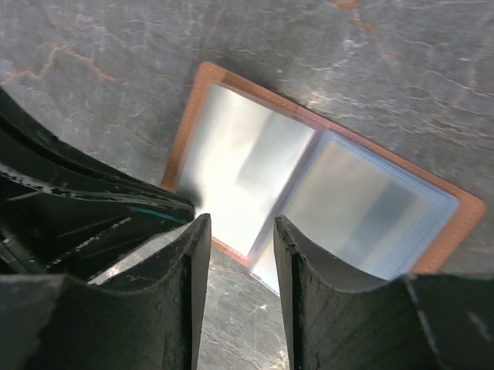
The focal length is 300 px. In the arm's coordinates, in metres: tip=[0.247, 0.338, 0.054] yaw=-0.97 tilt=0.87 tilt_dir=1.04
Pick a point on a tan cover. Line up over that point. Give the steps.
Tan cover: at (471, 211)
Going straight down, the gripper lands at: (266, 209)
Gap right in the picture ≈ 0.100 m
Gap up in the picture ≈ 0.006 m
Picture right, in the arm's axes = (cos(yaw), sin(yaw)) = (cos(-0.97), sin(-0.97)) = (0.565, -0.825)
Picture up, in the arm's axes = (-sin(yaw), cos(yaw)) = (0.825, 0.565)
Move = gap right × picture right + gap up × picture up = 0.100 × (0.565, -0.825) + 0.006 × (0.825, 0.565) = (0.061, -0.079) m
Goal = tip + move = (0.247, 0.338) + (0.061, -0.079) = (0.308, 0.259) m
Length of the move = √(0.061² + (-0.079)²) = 0.100 m
Lined up to begin with (within 0.02 m)? 0.100 ≥ 0.02, so no
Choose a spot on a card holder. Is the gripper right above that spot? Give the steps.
Card holder: at (436, 212)
Going straight down, the gripper lands at: (266, 209)
Gap right in the picture ≈ 0.086 m
Gap up in the picture ≈ 0.005 m
Picture right, in the arm's axes = (cos(yaw), sin(yaw)) = (cos(-0.97), sin(-0.97)) = (0.565, -0.825)
Picture up, in the arm's axes = (-sin(yaw), cos(yaw)) = (0.825, 0.565)
Move = gap right × picture right + gap up × picture up = 0.086 × (0.565, -0.825) + 0.005 × (0.825, 0.565) = (0.053, -0.068) m
Goal = tip + move = (0.247, 0.338) + (0.053, -0.068) = (0.300, 0.270) m
Length of the move = √(0.053² + (-0.068)²) = 0.086 m
Lined up (within 0.02 m)? 0.086 ≥ 0.02, so no
